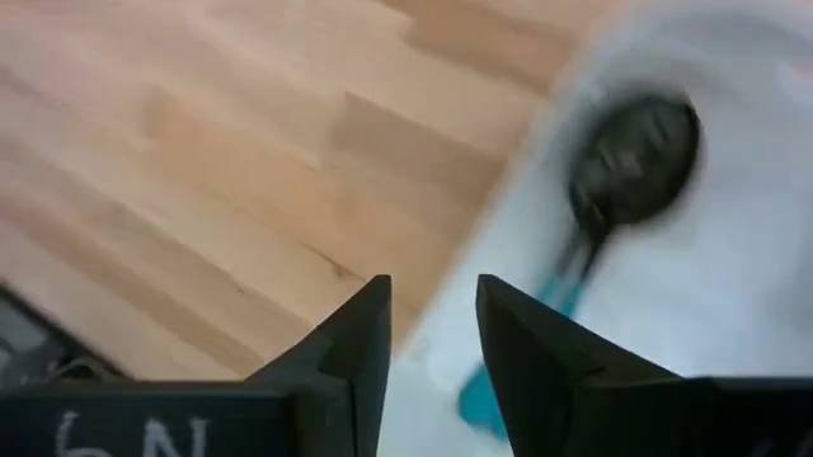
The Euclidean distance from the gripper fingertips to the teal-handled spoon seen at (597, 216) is 4 inches.
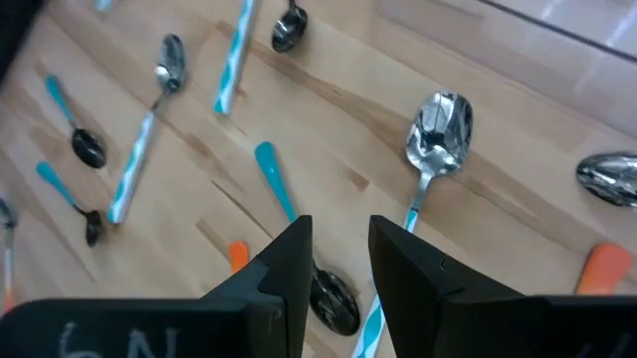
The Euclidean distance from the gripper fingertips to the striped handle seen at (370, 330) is 6 inches.
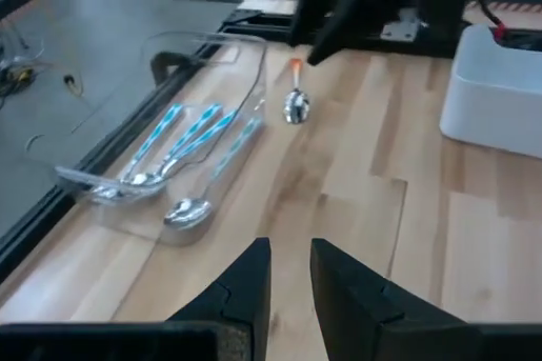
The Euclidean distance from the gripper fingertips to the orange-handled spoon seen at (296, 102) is 16 inches.
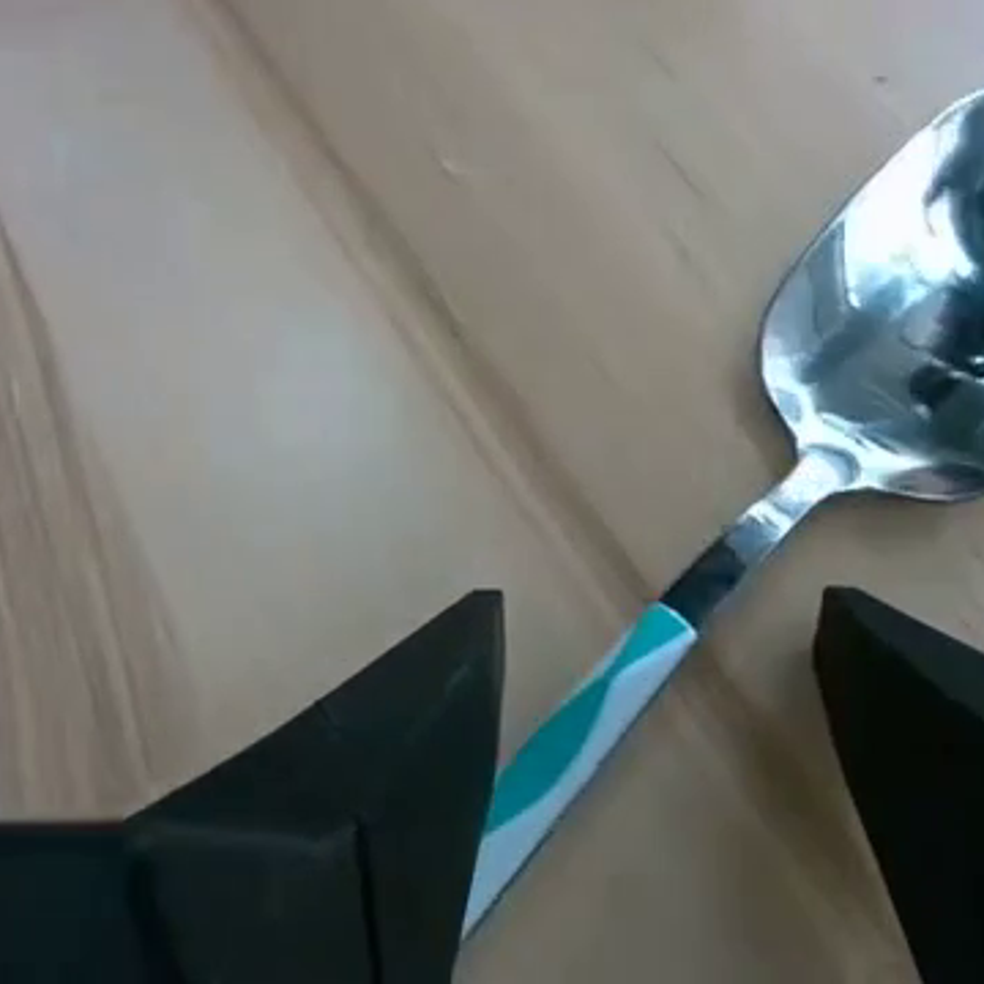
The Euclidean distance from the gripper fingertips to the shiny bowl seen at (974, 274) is 2 inches.
